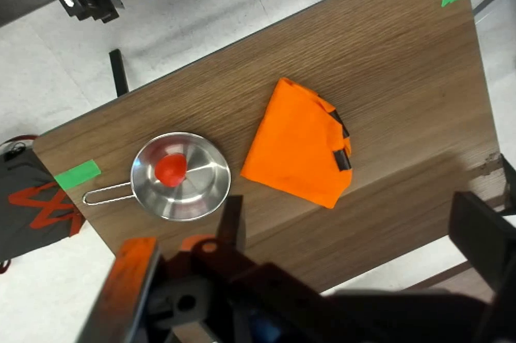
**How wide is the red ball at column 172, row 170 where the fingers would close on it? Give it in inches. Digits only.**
1.7

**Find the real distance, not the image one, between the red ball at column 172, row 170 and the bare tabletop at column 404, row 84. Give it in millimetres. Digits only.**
358

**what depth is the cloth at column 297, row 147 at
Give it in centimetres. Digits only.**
56.4

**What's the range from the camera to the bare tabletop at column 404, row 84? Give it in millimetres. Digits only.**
560

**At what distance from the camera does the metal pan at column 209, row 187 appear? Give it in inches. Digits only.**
22.5

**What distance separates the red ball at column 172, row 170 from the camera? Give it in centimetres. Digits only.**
51.8

